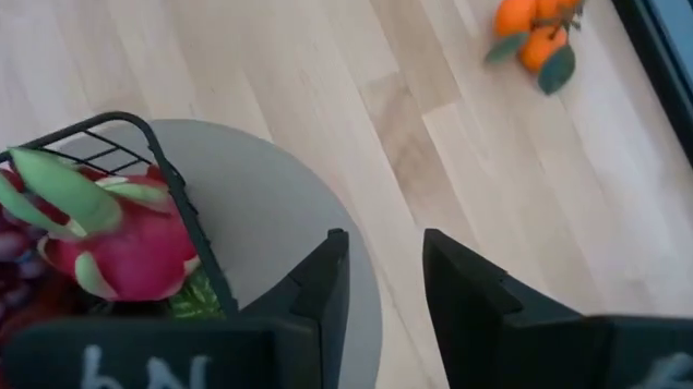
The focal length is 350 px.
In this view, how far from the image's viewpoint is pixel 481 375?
2.77 inches

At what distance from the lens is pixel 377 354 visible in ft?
1.04

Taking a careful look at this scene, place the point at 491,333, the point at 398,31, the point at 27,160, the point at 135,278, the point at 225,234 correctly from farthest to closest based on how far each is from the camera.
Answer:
the point at 398,31 > the point at 225,234 > the point at 135,278 > the point at 27,160 > the point at 491,333

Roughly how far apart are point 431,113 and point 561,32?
14.1 cm

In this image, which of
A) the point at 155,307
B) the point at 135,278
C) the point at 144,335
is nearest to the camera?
the point at 144,335

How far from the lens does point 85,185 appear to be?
0.535 feet

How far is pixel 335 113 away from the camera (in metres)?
0.34

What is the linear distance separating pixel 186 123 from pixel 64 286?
0.16 m

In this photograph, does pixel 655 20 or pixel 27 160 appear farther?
pixel 655 20

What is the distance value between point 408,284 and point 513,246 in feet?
0.36

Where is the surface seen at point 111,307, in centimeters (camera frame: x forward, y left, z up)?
(26.2, 17.6, -8.5)

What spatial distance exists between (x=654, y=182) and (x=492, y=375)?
41.0cm

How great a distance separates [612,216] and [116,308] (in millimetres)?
452

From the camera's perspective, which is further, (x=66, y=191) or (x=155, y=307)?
(x=155, y=307)

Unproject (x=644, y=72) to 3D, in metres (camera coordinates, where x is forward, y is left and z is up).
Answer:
(0.369, -0.313, 0.128)

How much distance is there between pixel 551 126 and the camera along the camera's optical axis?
1.163 ft

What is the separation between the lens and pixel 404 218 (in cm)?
33.3

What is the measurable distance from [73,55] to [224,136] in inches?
6.29

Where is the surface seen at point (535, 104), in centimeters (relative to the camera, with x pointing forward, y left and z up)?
(35.6, -19.1, 9.2)

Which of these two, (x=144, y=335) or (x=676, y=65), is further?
(x=676, y=65)

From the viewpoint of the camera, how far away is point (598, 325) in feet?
0.14

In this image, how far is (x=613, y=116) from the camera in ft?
1.19

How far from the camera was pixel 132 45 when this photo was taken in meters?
0.33
